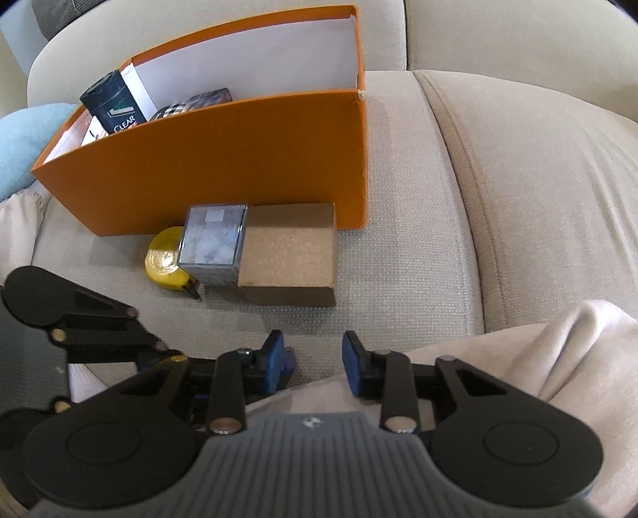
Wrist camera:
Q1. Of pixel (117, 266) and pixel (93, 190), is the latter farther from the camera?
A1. No.

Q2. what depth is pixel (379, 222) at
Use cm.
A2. 22.6 cm.

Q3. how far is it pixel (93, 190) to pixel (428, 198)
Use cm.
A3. 28.3 cm.

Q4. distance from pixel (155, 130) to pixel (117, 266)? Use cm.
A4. 16.5 cm.

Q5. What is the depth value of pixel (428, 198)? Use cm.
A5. 22.8 cm.

